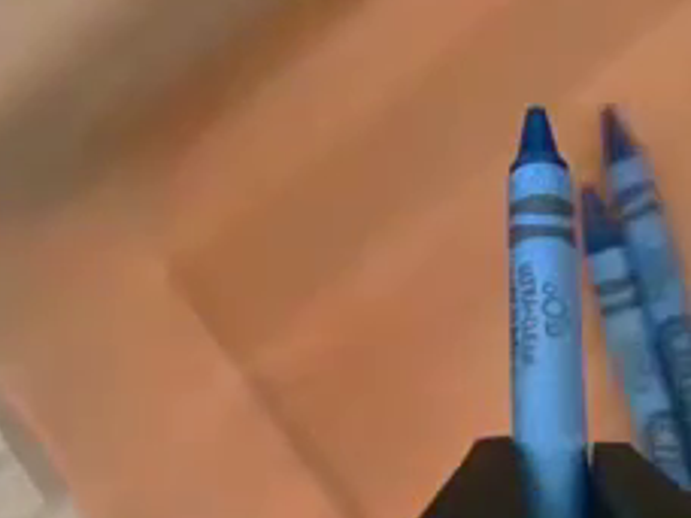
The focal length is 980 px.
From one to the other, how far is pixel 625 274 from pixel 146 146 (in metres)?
0.101

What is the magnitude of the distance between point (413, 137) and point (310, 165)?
0.022 m

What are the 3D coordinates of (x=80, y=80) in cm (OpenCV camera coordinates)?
(-4.6, -3.1, 18.4)

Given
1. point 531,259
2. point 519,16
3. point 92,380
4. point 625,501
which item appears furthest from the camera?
point 519,16

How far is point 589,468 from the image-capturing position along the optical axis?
95 millimetres

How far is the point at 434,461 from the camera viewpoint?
191 mm

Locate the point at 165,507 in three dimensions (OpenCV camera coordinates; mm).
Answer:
(-31, 44, 176)

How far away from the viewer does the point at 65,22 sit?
169mm

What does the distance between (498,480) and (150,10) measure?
11.9 centimetres

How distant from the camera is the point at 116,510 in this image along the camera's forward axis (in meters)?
0.156

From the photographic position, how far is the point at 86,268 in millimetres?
208

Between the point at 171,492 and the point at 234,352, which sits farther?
the point at 234,352

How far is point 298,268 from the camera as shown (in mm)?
204

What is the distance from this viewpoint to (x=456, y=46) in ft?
0.656

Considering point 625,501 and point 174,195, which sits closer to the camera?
point 625,501

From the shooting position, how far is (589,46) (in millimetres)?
193

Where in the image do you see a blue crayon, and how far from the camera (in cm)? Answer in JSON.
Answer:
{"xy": [547, 398], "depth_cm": 9.9}

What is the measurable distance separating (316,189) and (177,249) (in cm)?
3.2
